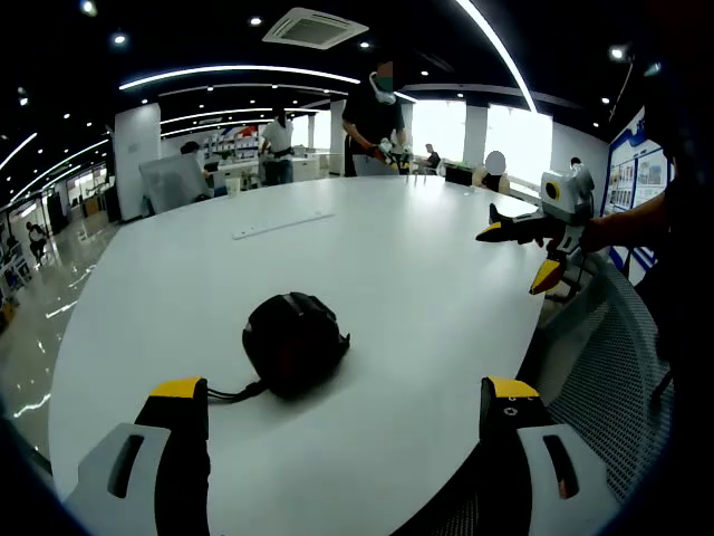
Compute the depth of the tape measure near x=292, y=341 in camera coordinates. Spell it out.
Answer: eighteen centimetres
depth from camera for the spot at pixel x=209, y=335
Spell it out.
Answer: twenty-six centimetres
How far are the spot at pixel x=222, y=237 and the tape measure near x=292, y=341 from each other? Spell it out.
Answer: forty-eight centimetres
